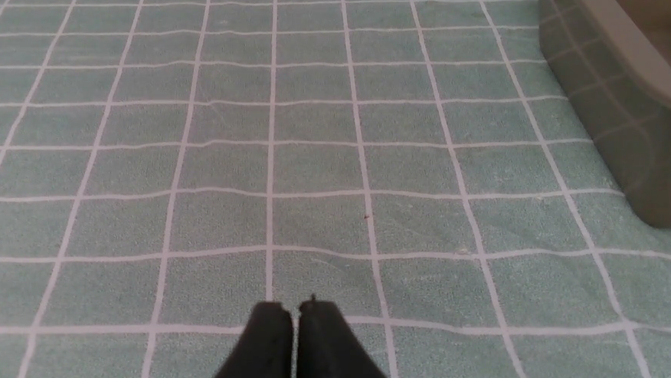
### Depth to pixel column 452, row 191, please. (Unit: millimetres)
Roughly 342 millimetres.

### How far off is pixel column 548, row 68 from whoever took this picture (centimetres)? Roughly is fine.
Roughly 43 centimetres from the viewpoint.

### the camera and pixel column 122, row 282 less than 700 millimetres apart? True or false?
true

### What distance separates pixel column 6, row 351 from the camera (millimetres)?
It's roughly 263 millimetres from the lens.

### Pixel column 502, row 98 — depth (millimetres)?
Looks like 403 millimetres.

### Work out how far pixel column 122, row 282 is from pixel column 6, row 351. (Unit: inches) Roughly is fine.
That's roughly 2 inches.

